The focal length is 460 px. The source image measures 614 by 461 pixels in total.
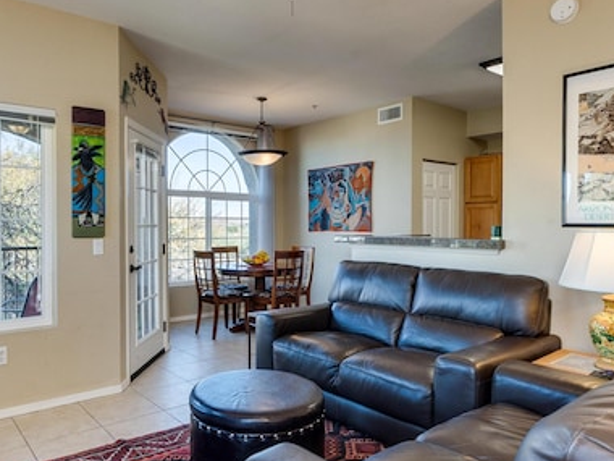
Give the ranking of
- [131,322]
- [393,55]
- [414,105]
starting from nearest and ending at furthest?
1. [131,322]
2. [393,55]
3. [414,105]

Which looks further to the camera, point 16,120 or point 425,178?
point 425,178

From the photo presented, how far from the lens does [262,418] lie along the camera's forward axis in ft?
6.29

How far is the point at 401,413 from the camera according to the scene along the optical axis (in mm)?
2455

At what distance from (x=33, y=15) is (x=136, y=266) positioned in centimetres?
197

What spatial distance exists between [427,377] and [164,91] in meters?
3.55

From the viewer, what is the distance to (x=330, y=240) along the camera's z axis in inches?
252

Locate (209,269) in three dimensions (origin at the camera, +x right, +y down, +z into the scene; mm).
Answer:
(-1193, 466, 5357)

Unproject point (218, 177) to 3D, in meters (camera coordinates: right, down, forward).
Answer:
(-1.29, -0.77, 6.46)

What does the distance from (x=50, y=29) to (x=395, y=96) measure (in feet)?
12.3

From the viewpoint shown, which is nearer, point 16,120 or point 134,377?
point 16,120

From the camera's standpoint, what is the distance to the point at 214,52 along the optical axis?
3833 mm

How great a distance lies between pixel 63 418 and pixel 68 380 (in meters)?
0.32

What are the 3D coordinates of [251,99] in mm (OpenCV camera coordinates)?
(-679, -1537, 5318)

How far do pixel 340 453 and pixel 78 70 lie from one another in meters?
3.00

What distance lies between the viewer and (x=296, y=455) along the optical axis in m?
1.25

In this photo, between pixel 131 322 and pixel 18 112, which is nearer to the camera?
pixel 18 112

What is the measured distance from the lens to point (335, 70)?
445 cm

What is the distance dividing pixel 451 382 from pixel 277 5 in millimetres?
2521

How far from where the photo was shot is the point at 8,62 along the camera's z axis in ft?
9.02

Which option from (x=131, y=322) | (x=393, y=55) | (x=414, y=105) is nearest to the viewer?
(x=131, y=322)

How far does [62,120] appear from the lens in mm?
2967

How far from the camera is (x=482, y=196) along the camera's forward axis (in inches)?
243
